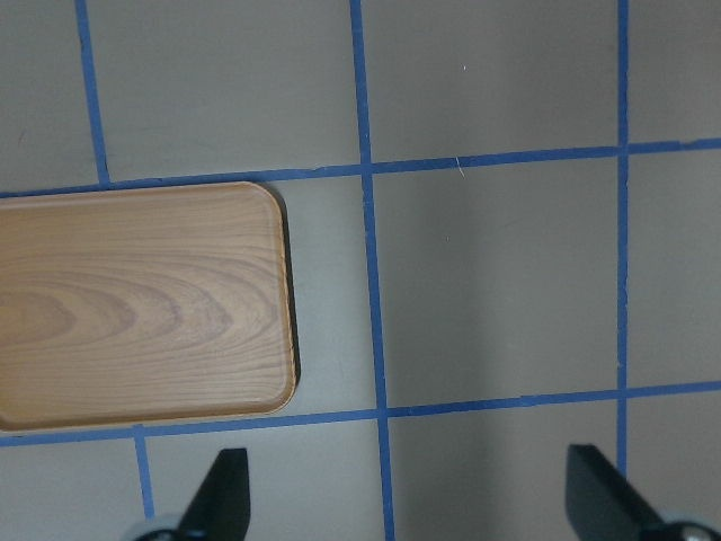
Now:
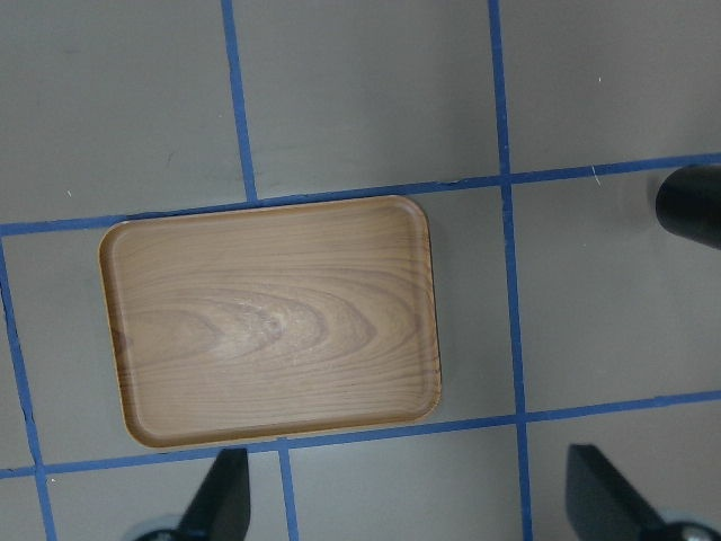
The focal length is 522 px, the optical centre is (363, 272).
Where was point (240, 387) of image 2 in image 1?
[94, 372]
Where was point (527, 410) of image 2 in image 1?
[389, 406]
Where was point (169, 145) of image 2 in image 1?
[19, 124]
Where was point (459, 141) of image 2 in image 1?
[317, 128]
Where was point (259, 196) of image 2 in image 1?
[112, 179]
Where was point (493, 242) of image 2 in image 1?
[353, 233]
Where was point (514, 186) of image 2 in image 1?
[375, 176]
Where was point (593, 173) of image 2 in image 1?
[457, 164]
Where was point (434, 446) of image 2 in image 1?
[293, 439]
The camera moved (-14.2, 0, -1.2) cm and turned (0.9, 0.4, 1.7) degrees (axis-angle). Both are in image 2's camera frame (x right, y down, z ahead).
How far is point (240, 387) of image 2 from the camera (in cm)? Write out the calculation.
Same point in image 1: (94, 372)
Lens distortion: small
With the camera's turn undone = (94, 372) rotated by (-0.9, -0.4, -1.7) degrees = (92, 389)
Shift in x = 92 − 240 = -148 px
Pixels from centre = 92 − 363 = -271 px
Depth = (focal length × move right − pixels from centre × move ahead) ÷ shift = (522 × (-14.2) − (-271) × (-1.2)) ÷ (-148) = (-7412.4 − 325.2) ÷ (-148) = -7737.6 ÷ (-148) = 52.3 cm
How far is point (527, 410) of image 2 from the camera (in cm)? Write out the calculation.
Same point in image 1: (389, 406)
Lens distortion: small
With the camera's turn undone = (389, 406) rotated by (-0.9, -0.4, -1.7) degrees = (390, 414)
Shift in x = 390 − 527 = -137 px
Pixels from centre = 390 − 363 = 27 px
Depth = (focal length × move right − pixels from centre × move ahead) ÷ shift = (522 × (-14.2) − 27 × (-1.2)) ÷ (-137) = (-7412.4 − (-32.4)) ÷ (-137) = -7380 ÷ (-137) = 53.9 cm
